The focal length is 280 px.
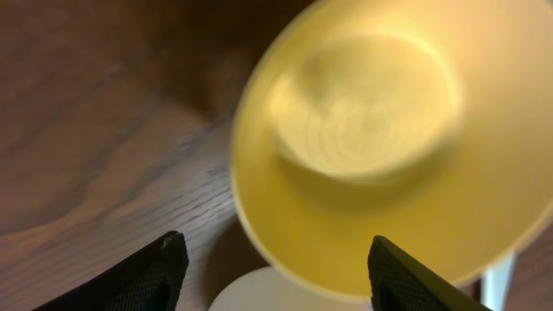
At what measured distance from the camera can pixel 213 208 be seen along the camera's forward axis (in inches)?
5.88

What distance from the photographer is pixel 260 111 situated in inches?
4.95

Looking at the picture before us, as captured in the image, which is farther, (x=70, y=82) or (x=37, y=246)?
(x=37, y=246)

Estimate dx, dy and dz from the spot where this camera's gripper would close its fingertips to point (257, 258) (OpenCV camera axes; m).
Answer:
(-0.010, 0.026, 0.068)

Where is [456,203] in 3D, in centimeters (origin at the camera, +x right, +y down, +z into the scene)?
(8.4, 2.2, 12.7)

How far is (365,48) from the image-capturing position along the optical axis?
123mm

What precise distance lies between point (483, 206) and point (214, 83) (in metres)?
0.128

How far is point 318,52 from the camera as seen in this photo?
0.404 feet

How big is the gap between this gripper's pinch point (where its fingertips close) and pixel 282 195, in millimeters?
43

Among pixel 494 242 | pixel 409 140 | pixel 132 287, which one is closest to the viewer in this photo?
pixel 132 287

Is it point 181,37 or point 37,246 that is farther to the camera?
point 37,246

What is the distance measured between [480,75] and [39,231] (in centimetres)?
22.9

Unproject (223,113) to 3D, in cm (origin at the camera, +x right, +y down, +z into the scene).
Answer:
(-2.4, -1.9, 13.2)

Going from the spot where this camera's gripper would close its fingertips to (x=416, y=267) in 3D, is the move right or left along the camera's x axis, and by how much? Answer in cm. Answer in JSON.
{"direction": "right", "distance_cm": 3.6}

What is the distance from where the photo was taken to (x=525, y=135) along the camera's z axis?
0.109 metres

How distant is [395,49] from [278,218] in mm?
91

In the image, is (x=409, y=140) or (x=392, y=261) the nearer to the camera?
(x=392, y=261)

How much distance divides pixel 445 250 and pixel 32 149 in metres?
0.195

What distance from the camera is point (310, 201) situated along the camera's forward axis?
0.470ft

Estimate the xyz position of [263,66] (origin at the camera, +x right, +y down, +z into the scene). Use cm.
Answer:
(-0.5, -3.8, 12.1)

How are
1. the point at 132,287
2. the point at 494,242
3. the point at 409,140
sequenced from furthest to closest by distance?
the point at 409,140 → the point at 494,242 → the point at 132,287

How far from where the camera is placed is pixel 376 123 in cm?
13.6

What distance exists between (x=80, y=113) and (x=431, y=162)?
171mm

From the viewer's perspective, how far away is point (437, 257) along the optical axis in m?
0.119

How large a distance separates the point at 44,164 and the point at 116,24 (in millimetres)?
78

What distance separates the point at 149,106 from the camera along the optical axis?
129 millimetres

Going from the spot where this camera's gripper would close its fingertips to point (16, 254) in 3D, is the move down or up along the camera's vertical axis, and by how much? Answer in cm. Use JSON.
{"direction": "down", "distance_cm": 2.0}
